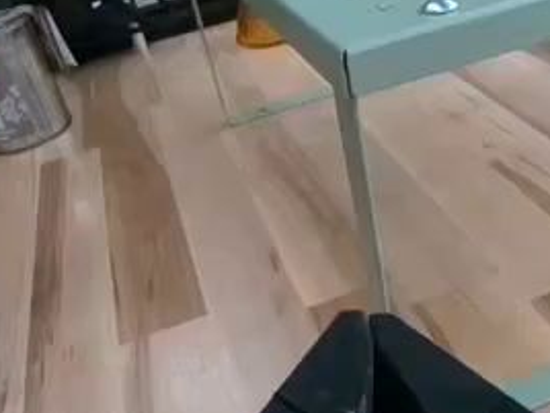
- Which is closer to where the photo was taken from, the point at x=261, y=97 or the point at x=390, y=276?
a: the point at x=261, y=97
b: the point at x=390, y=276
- b
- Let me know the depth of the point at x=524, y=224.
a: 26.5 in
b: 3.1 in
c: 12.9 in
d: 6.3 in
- c
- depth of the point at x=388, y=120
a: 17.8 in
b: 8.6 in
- a
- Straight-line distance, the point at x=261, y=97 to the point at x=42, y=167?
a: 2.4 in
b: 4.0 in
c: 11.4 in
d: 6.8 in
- d
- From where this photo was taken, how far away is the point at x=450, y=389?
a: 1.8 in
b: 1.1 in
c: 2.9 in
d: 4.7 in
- c
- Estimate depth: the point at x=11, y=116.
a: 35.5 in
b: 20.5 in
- b
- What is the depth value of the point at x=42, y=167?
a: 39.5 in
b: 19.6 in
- b
